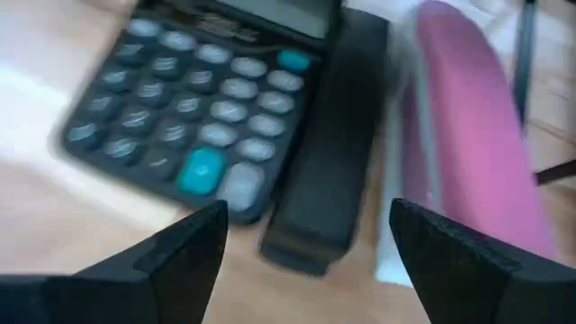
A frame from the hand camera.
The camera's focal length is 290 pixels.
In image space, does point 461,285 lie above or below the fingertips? below
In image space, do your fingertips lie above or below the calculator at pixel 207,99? below
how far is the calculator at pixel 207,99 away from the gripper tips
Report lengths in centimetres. approximately 8.5 cm
